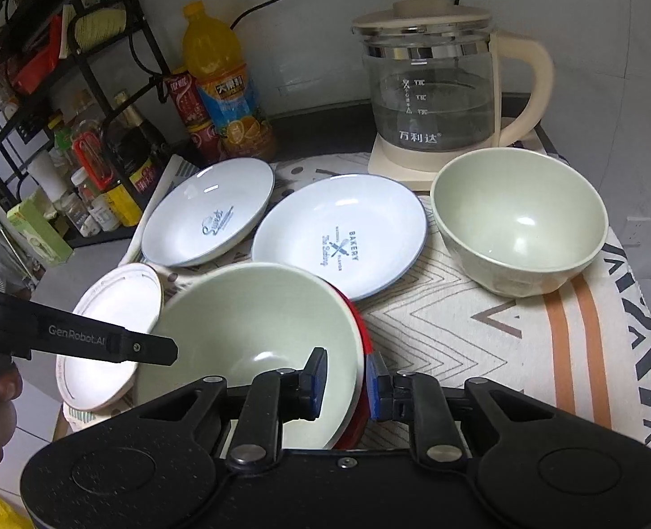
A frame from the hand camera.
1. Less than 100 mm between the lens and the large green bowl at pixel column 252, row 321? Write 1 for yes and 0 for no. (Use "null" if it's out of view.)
0
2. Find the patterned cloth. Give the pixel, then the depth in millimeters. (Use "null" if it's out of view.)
column 493, row 321, 245 mm
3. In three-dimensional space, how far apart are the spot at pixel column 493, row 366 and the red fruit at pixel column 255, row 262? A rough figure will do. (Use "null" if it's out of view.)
null
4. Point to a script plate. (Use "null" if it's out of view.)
column 207, row 214
